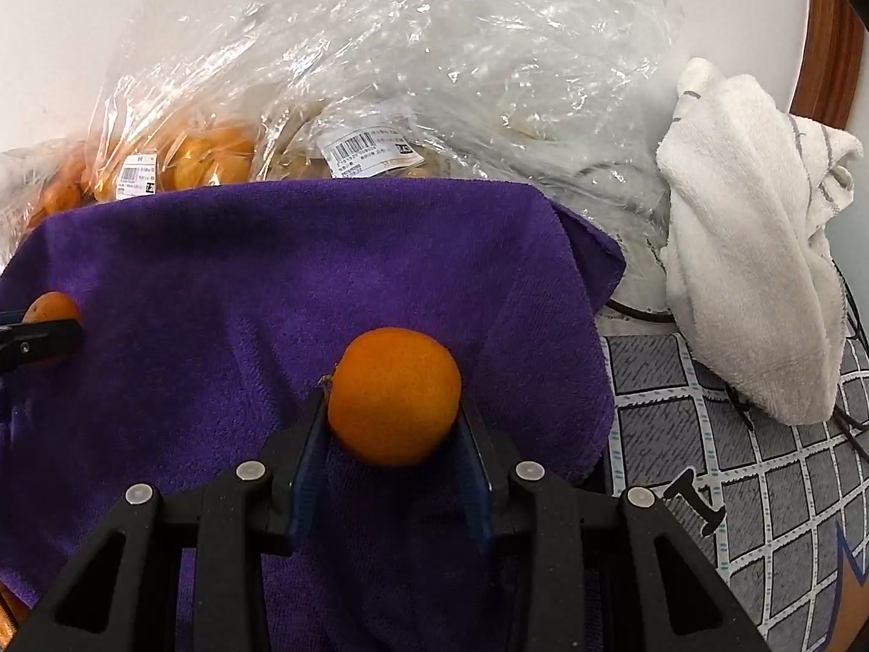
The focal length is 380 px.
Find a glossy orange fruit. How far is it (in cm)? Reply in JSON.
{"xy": [393, 399], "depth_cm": 9.3}
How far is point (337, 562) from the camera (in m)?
0.10
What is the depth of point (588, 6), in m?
0.15
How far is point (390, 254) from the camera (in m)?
0.17
